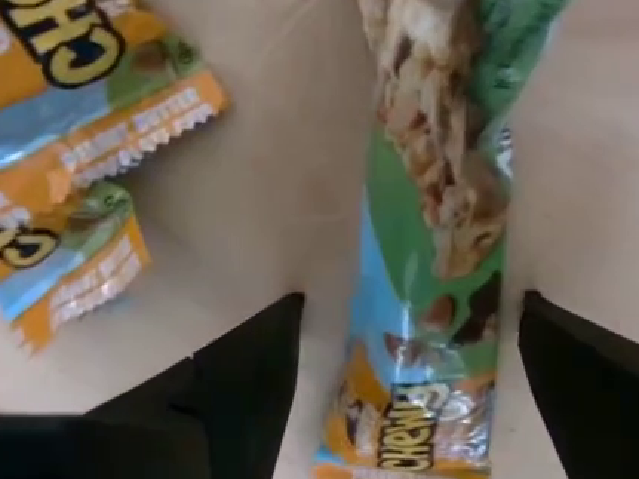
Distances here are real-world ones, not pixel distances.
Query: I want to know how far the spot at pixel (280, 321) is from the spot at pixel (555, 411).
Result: I get 0.046 m.
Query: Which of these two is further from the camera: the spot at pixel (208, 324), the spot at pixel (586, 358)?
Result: Looks like the spot at pixel (208, 324).
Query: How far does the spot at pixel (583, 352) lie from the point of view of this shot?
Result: 0.064 m, roughly.
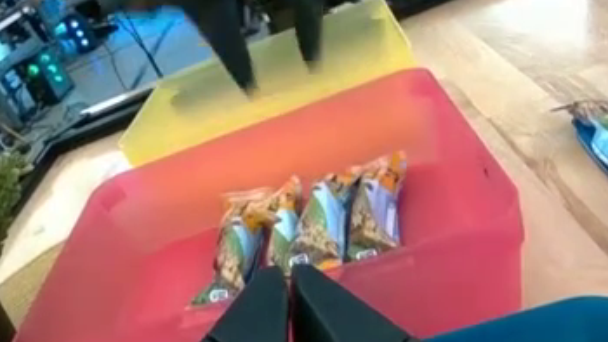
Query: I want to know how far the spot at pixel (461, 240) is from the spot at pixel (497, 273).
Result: I get 0.027 m.
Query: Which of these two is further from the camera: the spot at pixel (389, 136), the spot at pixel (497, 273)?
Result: Looks like the spot at pixel (389, 136).
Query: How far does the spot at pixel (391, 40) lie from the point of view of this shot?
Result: 0.488 m, roughly.
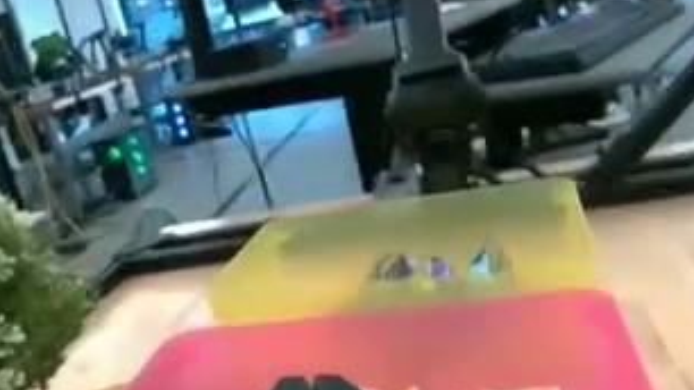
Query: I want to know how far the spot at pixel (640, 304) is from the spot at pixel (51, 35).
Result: I get 4.627 m.
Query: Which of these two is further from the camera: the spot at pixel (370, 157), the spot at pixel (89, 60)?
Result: Looks like the spot at pixel (89, 60).
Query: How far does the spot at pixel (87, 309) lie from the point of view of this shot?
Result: 0.370 m, roughly.
